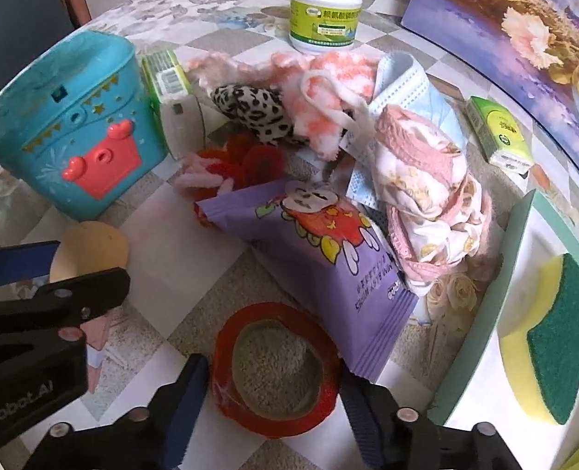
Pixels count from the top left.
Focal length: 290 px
Measured from the camera, the green-rimmed tray near (477, 323) is 12.1 cm away.
Of the purple snack bag near (324, 255) and the red tape roll near (276, 370), the more remote from the camera is the red tape roll.
The distance between the camera and the spot at pixel (66, 135) comes out to 8.5 cm.
The spot at pixel (231, 436) and the spot at pixel (206, 256) differ in depth, and the closer of them is the spot at pixel (231, 436).
When the spot at pixel (92, 171) and the spot at pixel (296, 161) are compared by distance to the camera, the closer is the spot at pixel (92, 171).
The distance from the camera to the spot at pixel (186, 280) is 12.5 cm.
